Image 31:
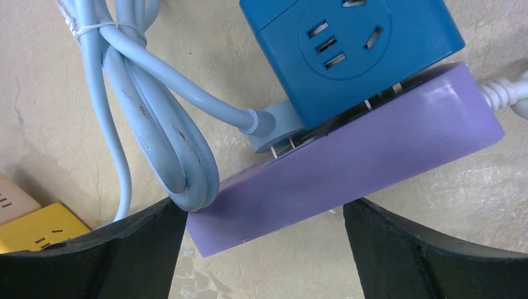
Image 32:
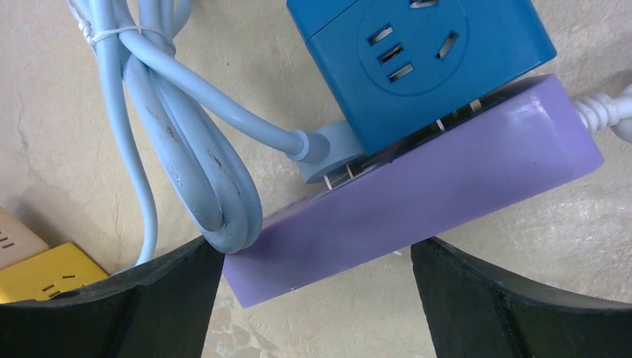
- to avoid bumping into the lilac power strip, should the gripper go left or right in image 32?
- left
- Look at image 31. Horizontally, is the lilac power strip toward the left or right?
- right
